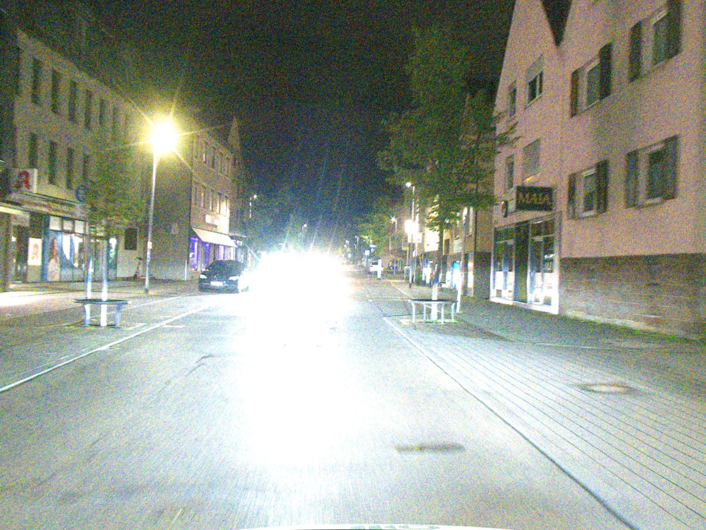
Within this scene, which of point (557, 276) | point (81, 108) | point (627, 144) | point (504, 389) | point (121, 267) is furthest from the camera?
point (121, 267)

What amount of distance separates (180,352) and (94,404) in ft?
14.4

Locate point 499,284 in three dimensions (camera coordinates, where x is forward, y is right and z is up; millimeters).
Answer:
(29502, 6063, -781)

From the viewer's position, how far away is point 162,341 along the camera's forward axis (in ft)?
45.6

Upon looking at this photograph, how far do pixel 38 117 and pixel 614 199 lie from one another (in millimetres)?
23519

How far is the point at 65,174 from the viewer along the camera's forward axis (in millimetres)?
32466

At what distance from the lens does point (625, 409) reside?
25.1 ft

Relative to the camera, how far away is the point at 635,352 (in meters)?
12.7

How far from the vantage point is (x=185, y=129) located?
143ft

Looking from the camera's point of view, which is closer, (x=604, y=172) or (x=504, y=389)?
(x=504, y=389)

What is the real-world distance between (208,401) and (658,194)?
12.1m

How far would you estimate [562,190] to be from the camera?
71.6 ft

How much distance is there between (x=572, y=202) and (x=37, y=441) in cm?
1776

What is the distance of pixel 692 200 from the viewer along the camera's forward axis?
14244mm

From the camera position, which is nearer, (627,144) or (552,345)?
(552,345)

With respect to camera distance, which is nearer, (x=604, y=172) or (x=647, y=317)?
(x=647, y=317)

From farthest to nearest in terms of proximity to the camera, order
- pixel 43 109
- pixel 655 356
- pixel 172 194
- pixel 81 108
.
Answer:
1. pixel 172 194
2. pixel 81 108
3. pixel 43 109
4. pixel 655 356

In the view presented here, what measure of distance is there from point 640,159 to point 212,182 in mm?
36295

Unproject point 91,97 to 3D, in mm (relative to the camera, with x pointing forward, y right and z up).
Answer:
(35348, -13038, 7947)

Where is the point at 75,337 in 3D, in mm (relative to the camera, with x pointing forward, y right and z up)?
(13585, -5300, -1316)

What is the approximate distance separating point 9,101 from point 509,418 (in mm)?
23054

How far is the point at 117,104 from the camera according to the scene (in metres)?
38.4

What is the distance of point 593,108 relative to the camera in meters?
19.3
